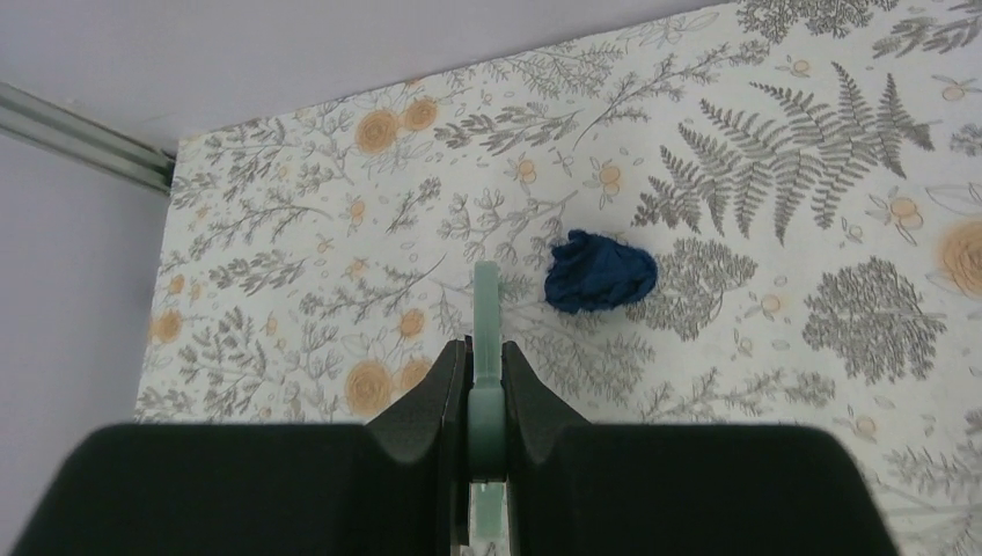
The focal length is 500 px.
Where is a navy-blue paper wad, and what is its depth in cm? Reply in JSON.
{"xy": [600, 272], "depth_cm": 28.7}
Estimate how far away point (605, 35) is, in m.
0.34
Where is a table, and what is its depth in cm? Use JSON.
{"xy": [800, 383], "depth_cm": 25.6}
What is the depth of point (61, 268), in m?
0.44
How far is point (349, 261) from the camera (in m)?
0.38
